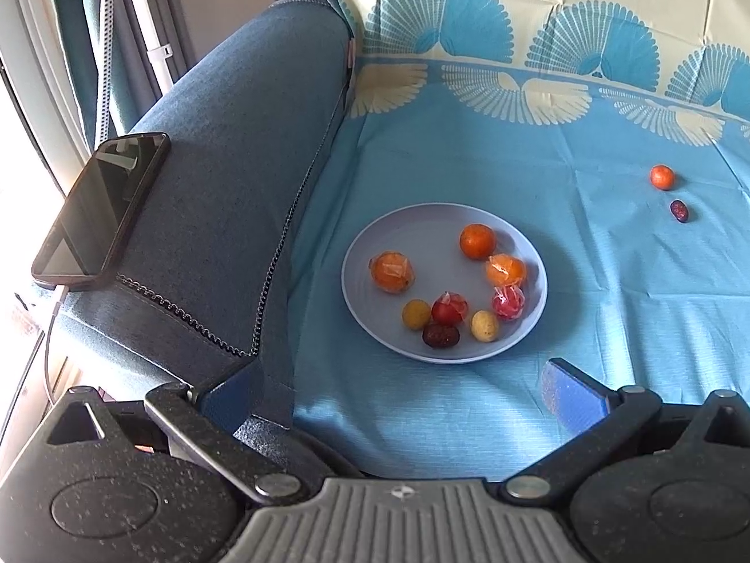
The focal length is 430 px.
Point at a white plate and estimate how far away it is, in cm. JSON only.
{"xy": [423, 231], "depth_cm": 45.2}
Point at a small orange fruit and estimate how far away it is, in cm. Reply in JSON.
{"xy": [476, 239], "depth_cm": 42.3}
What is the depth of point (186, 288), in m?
0.263
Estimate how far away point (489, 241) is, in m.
0.425
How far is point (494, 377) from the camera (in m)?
0.349
